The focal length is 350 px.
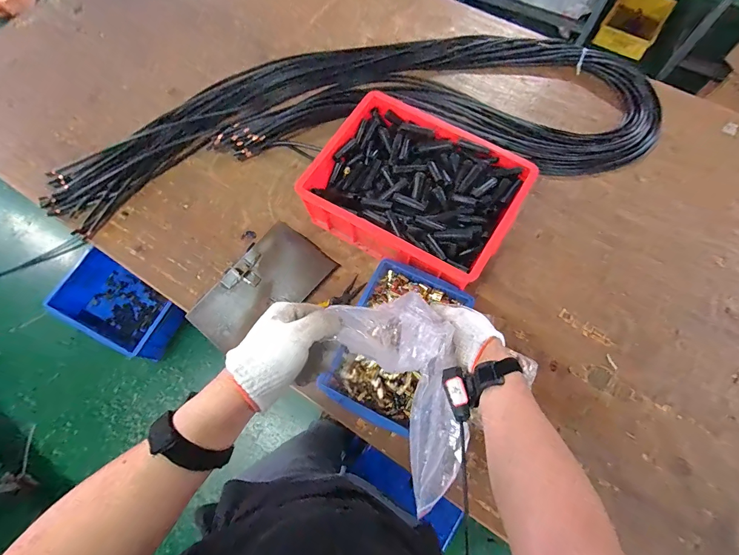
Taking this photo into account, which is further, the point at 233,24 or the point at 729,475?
the point at 233,24

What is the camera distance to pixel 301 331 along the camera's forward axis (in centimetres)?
34.9

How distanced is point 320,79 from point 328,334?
874 mm

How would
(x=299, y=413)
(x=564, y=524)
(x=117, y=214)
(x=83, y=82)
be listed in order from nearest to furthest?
1. (x=564, y=524)
2. (x=117, y=214)
3. (x=83, y=82)
4. (x=299, y=413)

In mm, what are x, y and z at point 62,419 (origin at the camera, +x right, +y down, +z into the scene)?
(-1243, 576, 1437)

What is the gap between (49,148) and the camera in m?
0.940

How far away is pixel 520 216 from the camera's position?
2.781 ft

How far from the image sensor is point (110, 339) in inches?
60.77

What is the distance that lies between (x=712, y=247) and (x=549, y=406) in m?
0.563

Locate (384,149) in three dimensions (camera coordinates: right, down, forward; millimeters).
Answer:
(34, -282, 780)

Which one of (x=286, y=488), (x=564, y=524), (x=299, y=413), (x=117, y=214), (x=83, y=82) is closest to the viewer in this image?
(x=564, y=524)

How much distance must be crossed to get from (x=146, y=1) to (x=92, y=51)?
23.9cm

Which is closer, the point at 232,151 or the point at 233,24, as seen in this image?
the point at 232,151

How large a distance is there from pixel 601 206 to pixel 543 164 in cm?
17.2

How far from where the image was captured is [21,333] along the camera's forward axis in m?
1.557

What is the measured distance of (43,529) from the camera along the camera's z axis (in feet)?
0.955

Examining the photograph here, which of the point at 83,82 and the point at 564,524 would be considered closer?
the point at 564,524

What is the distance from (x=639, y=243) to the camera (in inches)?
32.78

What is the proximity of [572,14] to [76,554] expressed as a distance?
2913mm

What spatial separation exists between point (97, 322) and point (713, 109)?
2305mm

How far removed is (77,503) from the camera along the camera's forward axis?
0.986ft

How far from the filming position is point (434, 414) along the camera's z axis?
1.709ft

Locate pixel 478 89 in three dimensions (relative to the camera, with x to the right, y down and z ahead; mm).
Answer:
(308, -528, 999)
